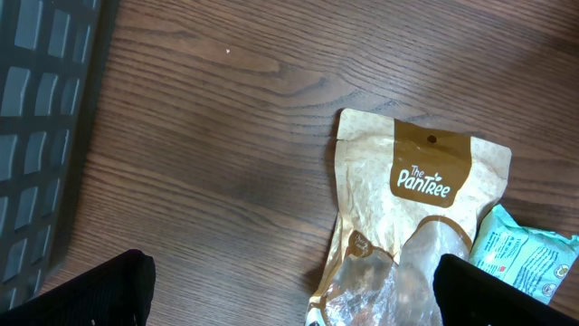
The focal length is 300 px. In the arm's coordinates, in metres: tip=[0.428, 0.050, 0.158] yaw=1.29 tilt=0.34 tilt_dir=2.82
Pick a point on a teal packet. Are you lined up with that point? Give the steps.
Teal packet: at (526, 254)
Going straight down, the gripper lands at: (287, 180)
Error right in the image ≈ 0.196 m
Error up in the image ≈ -0.057 m
Image right, in the arm's axes = (cos(yaw), sin(yaw)) = (cos(1.29), sin(1.29)) = (0.277, 0.961)
Image up, in the arm's axes = (-sin(yaw), cos(yaw)) = (-0.961, 0.277)
Move = error right · image right + error up · image up = 0.196 · (0.277, 0.961) + (-0.057) · (-0.961, 0.277) = (0.109, 0.173) m
Target = tip + move = (0.428, 0.050) + (0.109, 0.173) = (0.537, 0.223) m
Length of the move = √(0.109² + 0.173²) = 0.204 m
Lined up (within 0.02 m)? 0.204 ≥ 0.02, so no
